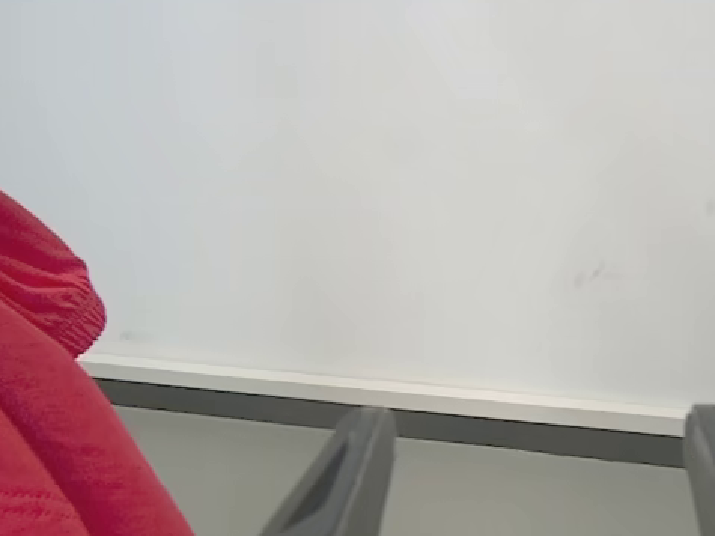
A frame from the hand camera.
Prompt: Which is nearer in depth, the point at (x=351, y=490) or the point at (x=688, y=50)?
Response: the point at (x=351, y=490)

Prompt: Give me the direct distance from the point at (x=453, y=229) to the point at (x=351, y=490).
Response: approx. 0.550 metres

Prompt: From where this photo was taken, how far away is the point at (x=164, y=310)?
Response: approx. 0.816 metres

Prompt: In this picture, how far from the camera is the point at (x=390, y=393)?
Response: approx. 0.727 metres

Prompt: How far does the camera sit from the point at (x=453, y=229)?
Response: approx. 0.636 metres

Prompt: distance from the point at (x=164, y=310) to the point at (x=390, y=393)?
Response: approx. 0.246 metres

